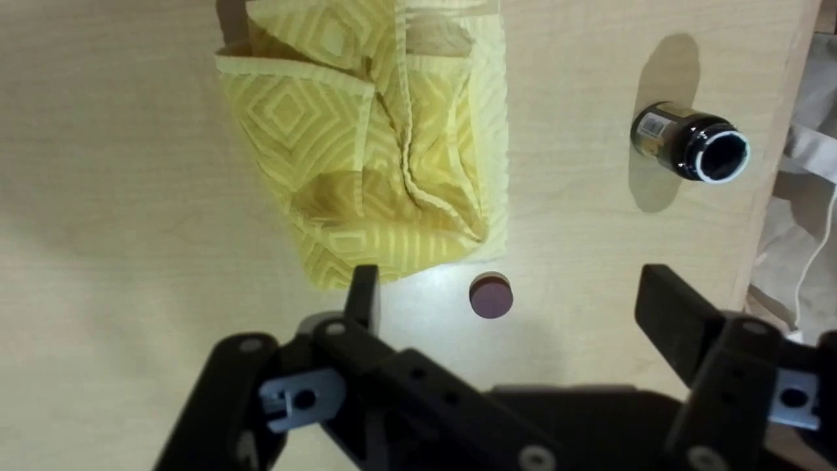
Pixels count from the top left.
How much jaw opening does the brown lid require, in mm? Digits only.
40
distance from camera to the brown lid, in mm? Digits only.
445
